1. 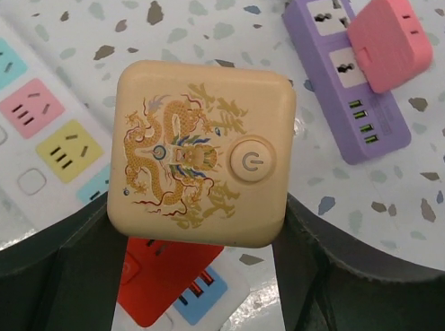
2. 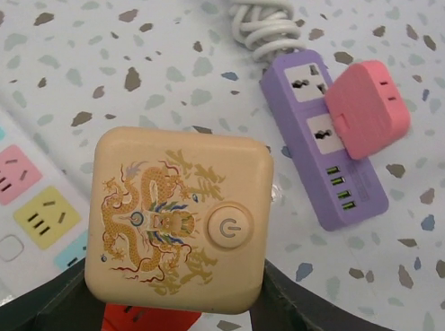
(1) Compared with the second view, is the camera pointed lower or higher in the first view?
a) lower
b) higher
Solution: a
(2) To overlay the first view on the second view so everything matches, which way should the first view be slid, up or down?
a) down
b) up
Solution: a
